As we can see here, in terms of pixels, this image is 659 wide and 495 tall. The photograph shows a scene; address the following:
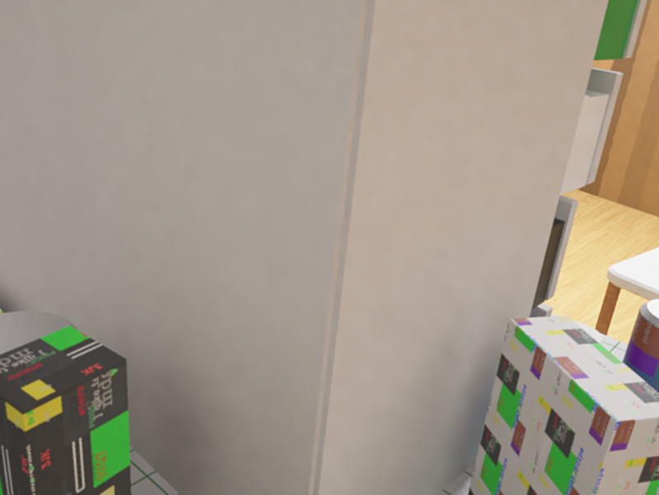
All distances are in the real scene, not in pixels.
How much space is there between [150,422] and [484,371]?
0.765 feet

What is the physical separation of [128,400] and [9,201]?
20.4cm

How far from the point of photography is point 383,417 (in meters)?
0.353

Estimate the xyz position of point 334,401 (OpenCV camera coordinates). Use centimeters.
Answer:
(0.2, 7.5, 30.9)

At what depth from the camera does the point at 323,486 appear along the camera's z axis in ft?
1.081

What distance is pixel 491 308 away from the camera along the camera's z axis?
1.349 ft

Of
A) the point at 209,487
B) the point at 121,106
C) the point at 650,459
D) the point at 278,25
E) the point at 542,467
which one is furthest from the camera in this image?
the point at 209,487

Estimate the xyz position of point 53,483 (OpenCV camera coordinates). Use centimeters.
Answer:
(-11.0, 9.4, 25.3)

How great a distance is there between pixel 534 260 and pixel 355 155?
0.225 meters

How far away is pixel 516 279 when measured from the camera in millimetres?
426

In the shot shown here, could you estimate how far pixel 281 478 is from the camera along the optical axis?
342 mm

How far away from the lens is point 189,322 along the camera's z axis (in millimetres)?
372

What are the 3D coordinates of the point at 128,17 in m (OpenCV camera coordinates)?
(-0.109, -0.124, 0.344)

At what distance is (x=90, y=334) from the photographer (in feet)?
1.555

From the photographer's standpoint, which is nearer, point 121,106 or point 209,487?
point 121,106

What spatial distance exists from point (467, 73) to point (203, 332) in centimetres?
20.0

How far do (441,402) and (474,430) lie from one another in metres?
0.077

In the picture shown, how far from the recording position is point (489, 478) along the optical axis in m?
0.394

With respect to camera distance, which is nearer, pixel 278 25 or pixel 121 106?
pixel 278 25

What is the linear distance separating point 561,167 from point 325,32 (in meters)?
0.229

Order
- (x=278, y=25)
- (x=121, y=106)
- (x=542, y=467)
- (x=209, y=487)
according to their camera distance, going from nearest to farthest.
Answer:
(x=278, y=25)
(x=542, y=467)
(x=121, y=106)
(x=209, y=487)

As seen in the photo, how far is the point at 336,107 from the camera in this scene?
25.6 cm
